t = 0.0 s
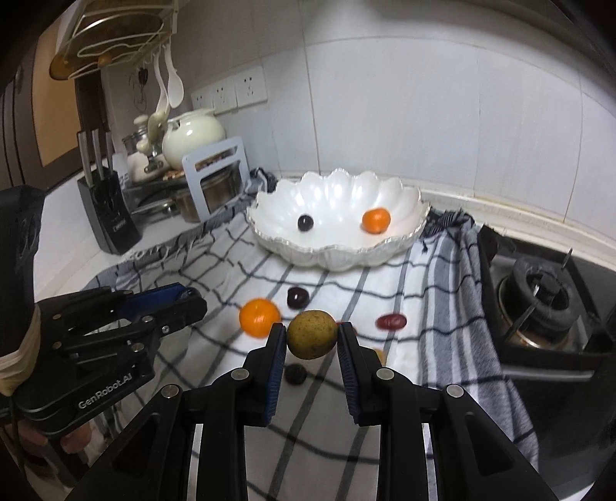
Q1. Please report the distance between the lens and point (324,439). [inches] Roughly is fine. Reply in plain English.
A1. Maybe 6 inches.

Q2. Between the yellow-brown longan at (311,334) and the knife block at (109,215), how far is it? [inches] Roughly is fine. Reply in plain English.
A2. 24 inches or so.

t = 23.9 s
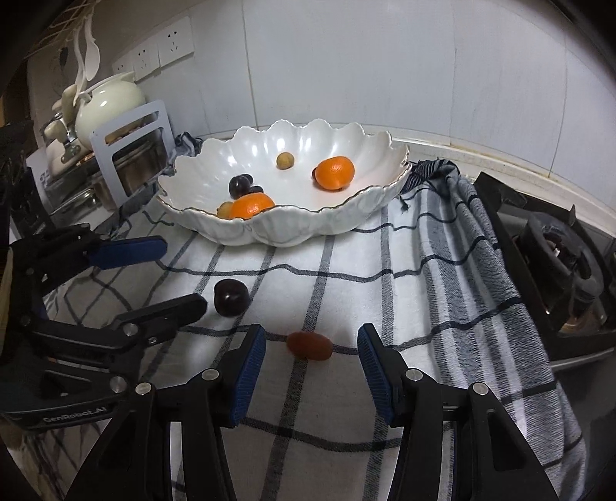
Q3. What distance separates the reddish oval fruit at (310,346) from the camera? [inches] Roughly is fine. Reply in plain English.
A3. That's 5 inches.

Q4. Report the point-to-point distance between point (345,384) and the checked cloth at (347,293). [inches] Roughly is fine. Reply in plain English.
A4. My estimate is 3 inches.

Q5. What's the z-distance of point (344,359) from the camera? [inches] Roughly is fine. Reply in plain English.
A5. Roughly 6 inches.

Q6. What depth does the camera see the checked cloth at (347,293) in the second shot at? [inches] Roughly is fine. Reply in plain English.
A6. Roughly 7 inches from the viewpoint.

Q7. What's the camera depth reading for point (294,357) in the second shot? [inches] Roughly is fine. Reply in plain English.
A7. It's roughly 6 inches from the lens.

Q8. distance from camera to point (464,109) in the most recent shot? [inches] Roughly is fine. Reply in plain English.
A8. Somewhere near 10 inches.

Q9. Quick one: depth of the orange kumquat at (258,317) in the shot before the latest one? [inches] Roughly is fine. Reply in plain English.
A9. The camera is 9 inches from the orange kumquat at (258,317) in the shot before the latest one.

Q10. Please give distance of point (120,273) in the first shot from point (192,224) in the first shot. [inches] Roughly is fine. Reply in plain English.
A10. Somewhere around 9 inches.

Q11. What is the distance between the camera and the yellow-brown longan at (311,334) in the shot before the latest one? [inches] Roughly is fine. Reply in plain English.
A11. 4 inches or so.

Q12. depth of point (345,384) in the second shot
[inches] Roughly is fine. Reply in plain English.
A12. It's 5 inches away.

